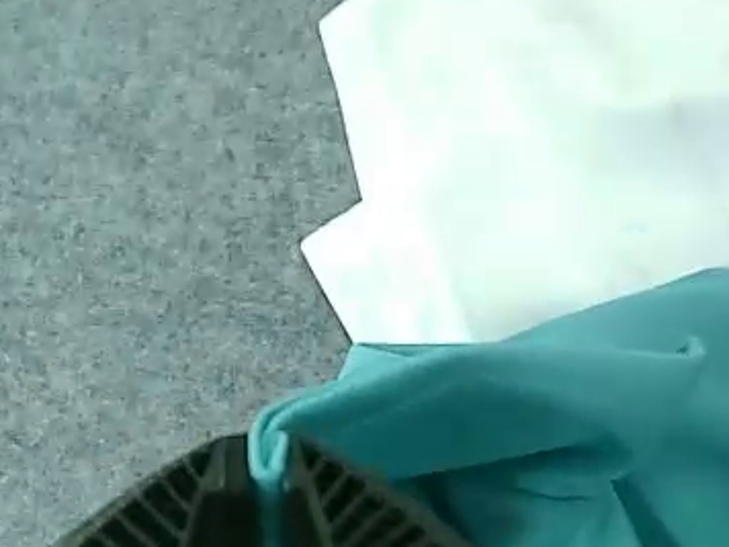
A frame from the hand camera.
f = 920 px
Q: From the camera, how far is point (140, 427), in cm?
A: 31 cm
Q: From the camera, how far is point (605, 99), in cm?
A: 27 cm
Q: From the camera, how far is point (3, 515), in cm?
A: 31 cm
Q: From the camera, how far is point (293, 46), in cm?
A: 33 cm
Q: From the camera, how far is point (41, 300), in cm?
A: 33 cm
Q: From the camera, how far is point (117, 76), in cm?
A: 34 cm
